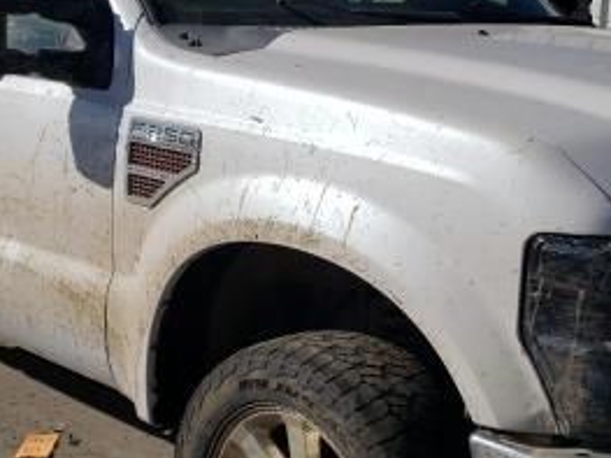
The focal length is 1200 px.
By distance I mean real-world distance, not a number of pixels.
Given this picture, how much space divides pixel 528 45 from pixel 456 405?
3.52ft

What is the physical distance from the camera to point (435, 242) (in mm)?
2302

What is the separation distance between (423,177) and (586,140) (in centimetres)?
32

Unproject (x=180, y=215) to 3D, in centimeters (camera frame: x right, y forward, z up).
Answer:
(-30, 290, 3)

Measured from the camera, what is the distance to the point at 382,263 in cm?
238

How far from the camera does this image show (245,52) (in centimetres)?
296

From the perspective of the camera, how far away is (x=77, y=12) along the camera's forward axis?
3163 mm

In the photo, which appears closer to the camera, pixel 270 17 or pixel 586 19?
pixel 270 17

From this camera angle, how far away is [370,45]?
2.97 meters

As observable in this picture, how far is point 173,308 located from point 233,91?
605 millimetres

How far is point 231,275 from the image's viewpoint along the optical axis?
10.0 ft

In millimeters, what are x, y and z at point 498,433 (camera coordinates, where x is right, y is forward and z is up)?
(361, 2241, -382)

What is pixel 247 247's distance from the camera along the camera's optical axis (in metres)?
2.88

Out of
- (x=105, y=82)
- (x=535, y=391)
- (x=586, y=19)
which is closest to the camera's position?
(x=535, y=391)

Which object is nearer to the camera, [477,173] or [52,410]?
[477,173]

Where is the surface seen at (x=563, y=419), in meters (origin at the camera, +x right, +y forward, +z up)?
(0.47, 2.17, -0.35)

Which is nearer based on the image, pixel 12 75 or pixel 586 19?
pixel 12 75

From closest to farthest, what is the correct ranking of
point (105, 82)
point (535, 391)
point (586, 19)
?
point (535, 391) → point (105, 82) → point (586, 19)

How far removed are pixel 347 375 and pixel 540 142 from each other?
64 centimetres

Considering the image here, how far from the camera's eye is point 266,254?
2.93 metres

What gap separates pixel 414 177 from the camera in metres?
2.36

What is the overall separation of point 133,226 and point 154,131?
261 mm

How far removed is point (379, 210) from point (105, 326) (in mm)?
1145
